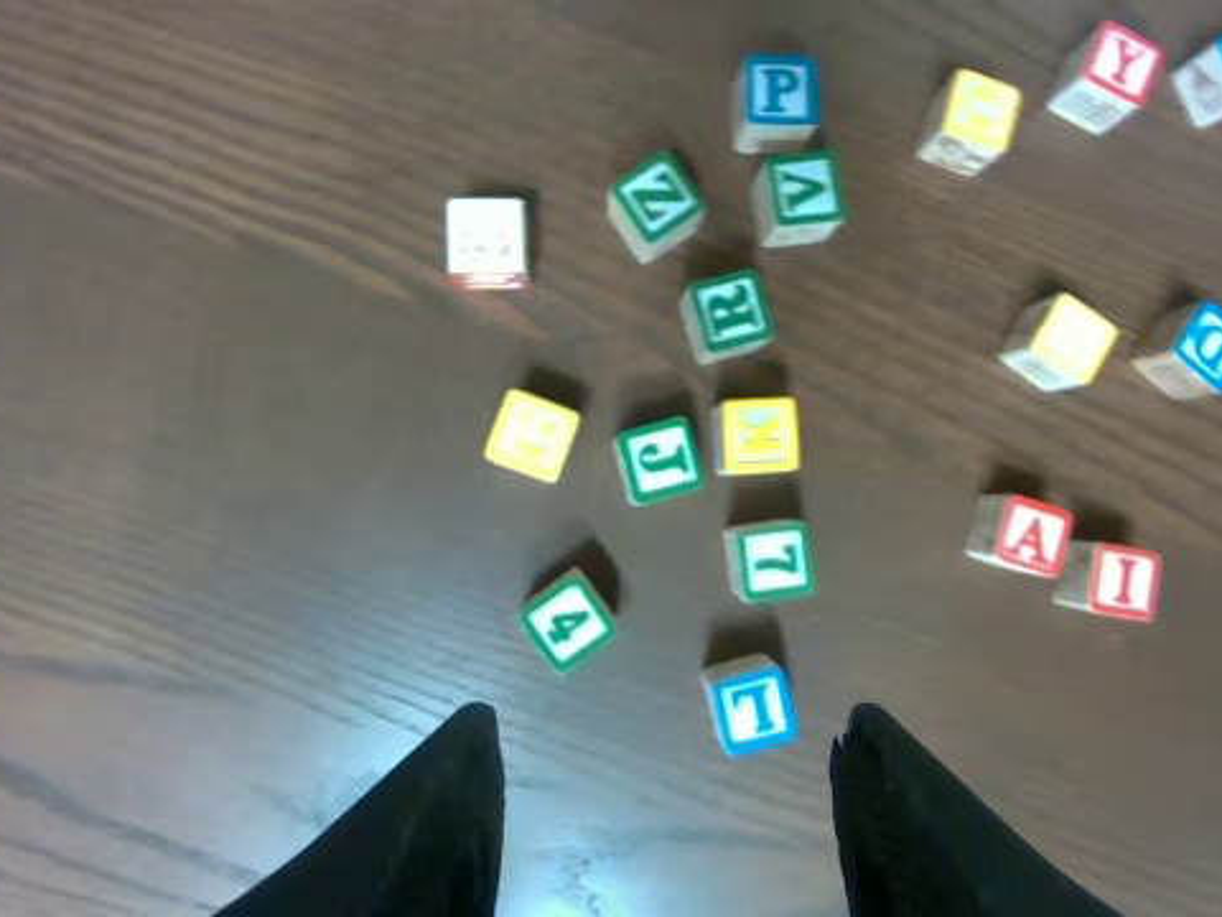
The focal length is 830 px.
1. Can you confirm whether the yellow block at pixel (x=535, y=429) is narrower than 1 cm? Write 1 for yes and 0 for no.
0
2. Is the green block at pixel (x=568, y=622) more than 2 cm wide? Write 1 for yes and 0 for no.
1
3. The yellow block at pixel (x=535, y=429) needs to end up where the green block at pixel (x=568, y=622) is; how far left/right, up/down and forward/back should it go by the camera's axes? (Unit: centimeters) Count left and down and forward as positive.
-1.3, +7.7, -0.3
